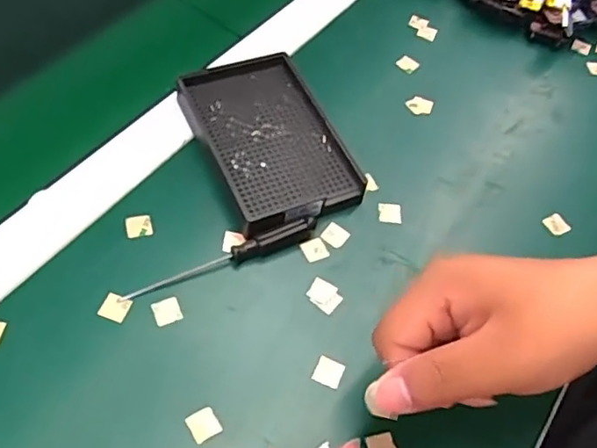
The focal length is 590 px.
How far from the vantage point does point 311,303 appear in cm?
37.4

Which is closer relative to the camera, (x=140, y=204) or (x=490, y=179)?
(x=140, y=204)

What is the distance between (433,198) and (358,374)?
14.9 centimetres

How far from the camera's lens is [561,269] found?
288 millimetres

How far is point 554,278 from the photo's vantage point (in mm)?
281

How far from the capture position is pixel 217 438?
12.65 inches

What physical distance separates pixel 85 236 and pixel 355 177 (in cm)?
18.4

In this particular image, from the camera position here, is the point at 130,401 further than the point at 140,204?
No

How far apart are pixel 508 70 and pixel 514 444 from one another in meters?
0.322

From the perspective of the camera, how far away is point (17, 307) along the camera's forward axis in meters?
0.347

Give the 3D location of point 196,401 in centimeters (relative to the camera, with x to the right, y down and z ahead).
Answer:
(-5.7, 9.9, 33.2)

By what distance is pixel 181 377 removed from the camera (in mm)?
338

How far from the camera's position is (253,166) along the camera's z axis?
0.409m

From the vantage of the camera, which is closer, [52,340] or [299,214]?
[52,340]

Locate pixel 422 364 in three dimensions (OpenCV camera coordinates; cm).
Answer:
(5.5, 6.2, 26.2)

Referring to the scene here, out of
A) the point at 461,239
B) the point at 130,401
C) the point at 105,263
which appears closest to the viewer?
the point at 130,401

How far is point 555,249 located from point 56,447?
34.5cm

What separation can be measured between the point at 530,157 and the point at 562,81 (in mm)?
104

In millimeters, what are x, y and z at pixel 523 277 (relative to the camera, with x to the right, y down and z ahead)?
(106, 25, 281)

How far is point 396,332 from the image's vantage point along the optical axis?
11.35 inches

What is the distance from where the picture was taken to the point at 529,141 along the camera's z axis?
18.78 inches

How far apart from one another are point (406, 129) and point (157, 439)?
286 mm

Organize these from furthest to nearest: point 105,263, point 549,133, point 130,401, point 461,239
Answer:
point 549,133, point 461,239, point 105,263, point 130,401
